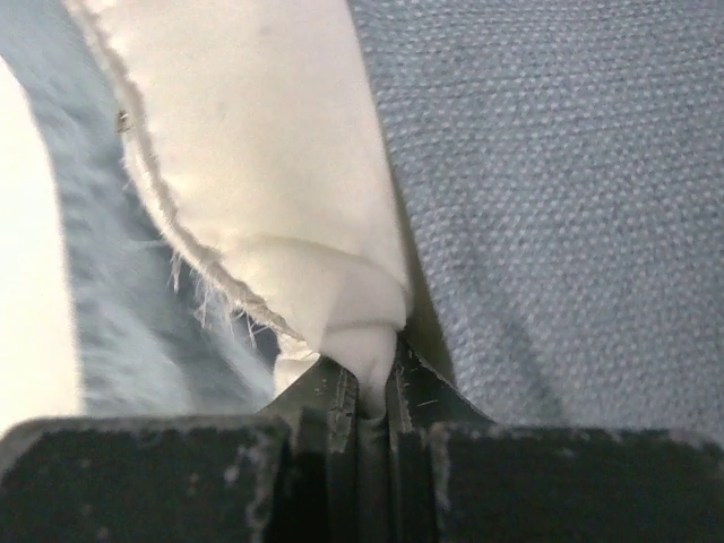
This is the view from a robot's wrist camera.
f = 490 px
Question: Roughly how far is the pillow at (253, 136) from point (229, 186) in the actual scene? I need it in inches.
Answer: 0.5

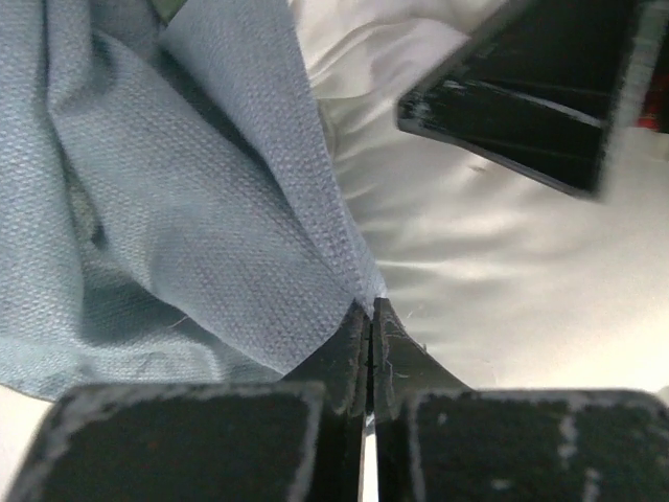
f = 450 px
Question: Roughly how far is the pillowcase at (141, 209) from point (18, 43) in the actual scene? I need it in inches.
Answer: 3.0

